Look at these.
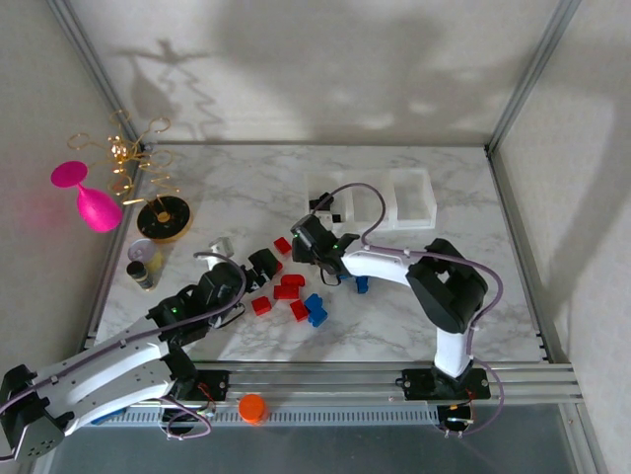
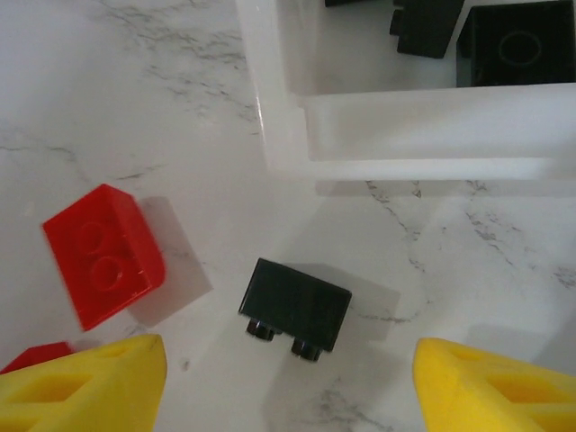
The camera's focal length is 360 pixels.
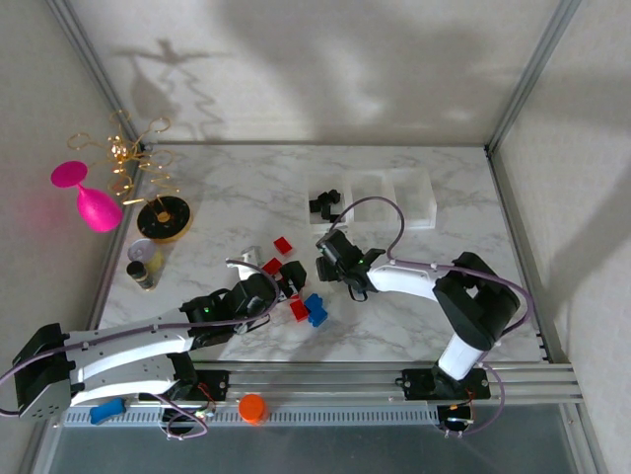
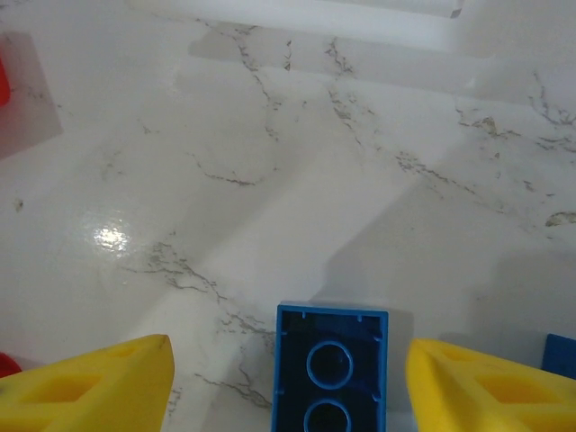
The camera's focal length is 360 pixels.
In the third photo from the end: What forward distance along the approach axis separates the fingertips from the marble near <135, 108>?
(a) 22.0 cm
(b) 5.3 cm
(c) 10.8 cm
(c) 10.8 cm
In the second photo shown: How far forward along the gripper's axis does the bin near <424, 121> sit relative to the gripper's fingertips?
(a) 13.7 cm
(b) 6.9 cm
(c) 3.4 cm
(c) 3.4 cm
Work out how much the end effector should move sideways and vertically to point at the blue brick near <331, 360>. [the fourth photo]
1.2 cm right, 0.9 cm down
